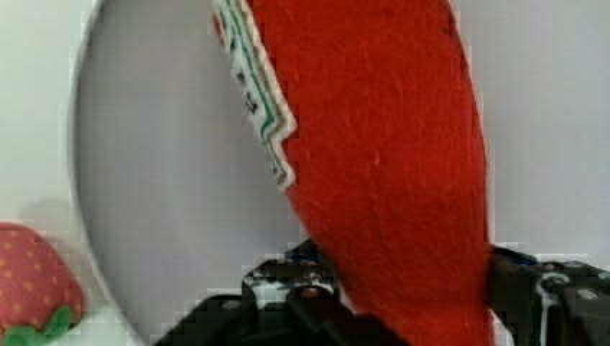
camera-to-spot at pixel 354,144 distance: 4.7 inches
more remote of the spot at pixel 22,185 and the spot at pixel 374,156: The spot at pixel 22,185
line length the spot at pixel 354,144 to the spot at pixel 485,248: 2.2 inches
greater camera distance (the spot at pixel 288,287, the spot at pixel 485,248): The spot at pixel 485,248
